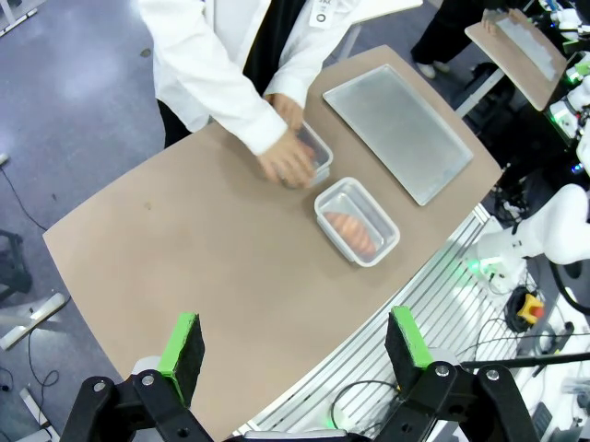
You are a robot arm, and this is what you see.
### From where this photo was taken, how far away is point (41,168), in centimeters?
152.4 cm

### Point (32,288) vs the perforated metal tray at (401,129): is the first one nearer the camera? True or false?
false

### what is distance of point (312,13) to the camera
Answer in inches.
25.1 in

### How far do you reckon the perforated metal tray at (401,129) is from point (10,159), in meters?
2.135 m

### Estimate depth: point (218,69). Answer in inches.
21.7 in

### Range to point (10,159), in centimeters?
148.3 cm

